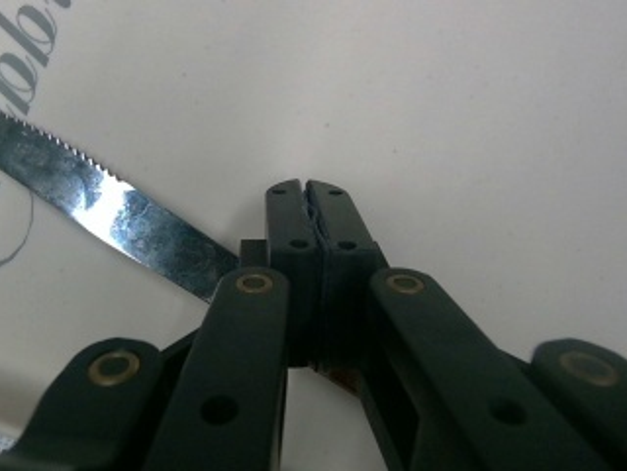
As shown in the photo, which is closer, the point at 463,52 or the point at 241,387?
the point at 241,387

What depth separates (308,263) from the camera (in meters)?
0.08

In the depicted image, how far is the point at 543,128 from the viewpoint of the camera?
0.384ft

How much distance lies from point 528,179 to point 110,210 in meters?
0.11

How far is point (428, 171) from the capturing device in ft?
0.37

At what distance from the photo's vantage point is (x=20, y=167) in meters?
0.10

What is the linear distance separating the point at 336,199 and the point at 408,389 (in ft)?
0.16

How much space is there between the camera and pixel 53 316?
102 millimetres

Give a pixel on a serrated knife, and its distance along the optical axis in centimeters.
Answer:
[85,197], 10.3 centimeters

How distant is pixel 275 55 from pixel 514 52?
63 millimetres

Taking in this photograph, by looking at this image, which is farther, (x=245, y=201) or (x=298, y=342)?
(x=245, y=201)

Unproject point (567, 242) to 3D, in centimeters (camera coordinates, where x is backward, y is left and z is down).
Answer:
(-11.7, -6.6, 0.2)

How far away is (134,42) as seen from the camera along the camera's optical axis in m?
0.10

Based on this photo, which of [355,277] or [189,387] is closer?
[189,387]

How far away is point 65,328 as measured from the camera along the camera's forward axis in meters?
0.10

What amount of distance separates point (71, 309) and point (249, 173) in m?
0.06

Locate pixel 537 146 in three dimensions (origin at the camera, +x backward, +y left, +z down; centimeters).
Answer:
(-11.7, -5.8, -2.3)

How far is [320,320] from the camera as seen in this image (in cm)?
8.2
